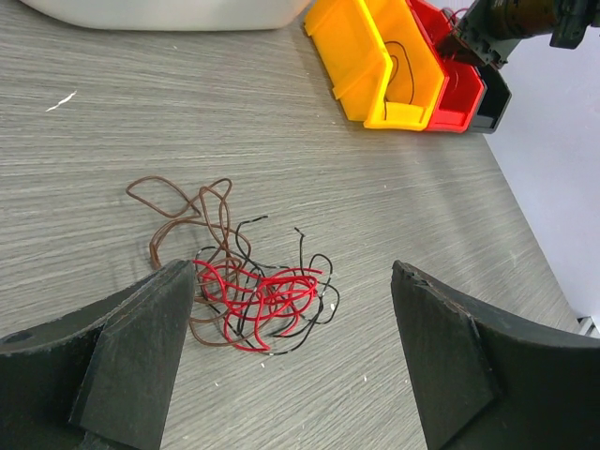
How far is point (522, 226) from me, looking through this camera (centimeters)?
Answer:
62.3
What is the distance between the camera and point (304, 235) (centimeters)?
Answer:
31.0
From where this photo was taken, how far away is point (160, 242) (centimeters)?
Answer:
23.2
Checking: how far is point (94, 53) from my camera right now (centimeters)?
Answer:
25.6
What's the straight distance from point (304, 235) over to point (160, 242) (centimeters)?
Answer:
12.1
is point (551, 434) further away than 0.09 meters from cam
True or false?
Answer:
False
